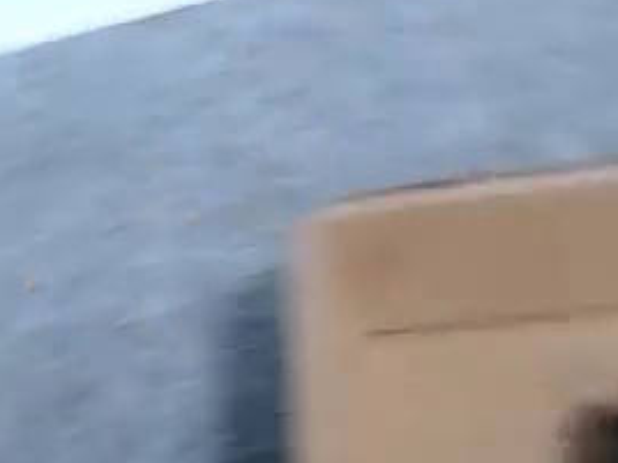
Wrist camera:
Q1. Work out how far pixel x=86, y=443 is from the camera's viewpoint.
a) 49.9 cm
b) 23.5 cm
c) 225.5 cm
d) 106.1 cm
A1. b

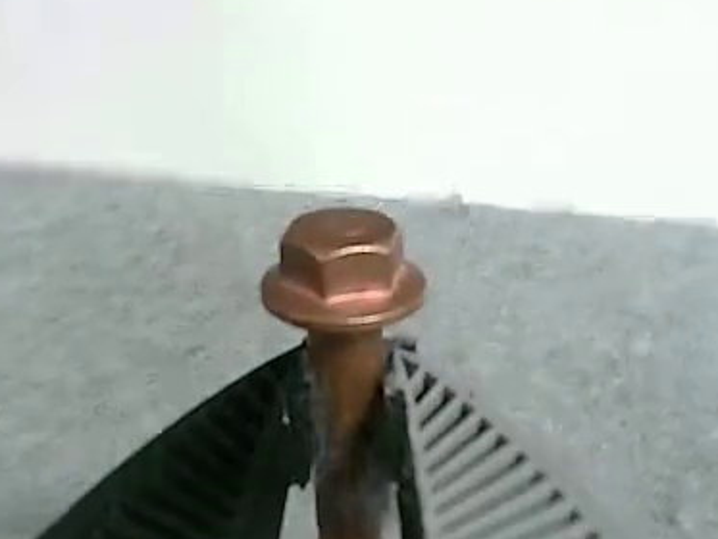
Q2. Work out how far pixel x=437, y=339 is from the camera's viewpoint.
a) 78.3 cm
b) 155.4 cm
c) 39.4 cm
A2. c

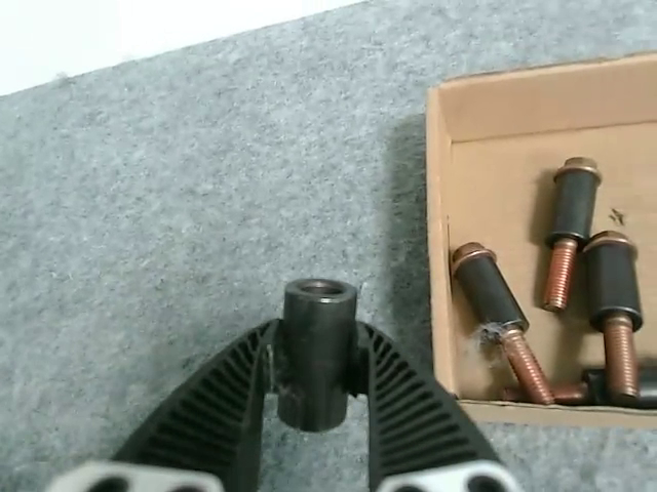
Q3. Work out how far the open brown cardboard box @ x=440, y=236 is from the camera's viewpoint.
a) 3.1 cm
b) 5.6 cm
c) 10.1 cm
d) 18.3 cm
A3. d

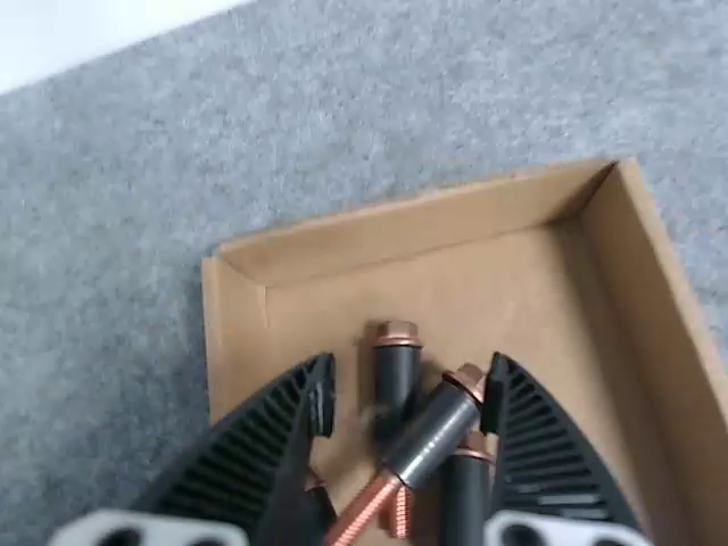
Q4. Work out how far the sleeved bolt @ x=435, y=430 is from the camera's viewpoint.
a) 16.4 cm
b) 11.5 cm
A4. a

